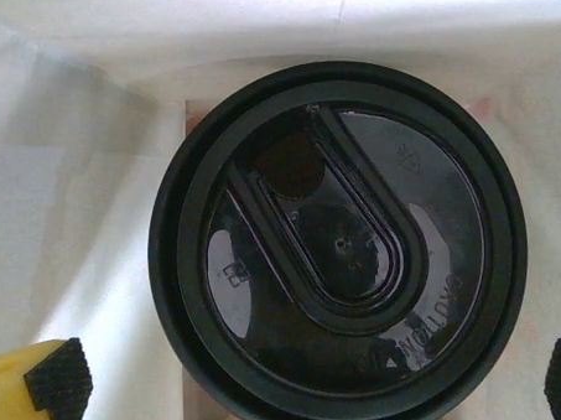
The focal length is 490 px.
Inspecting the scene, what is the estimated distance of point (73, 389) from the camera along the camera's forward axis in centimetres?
9.4

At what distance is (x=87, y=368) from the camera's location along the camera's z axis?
0.100 meters

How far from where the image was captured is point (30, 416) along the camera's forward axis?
8.2 centimetres

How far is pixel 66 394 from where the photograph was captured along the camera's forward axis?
0.302 feet

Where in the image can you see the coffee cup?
[337,283]
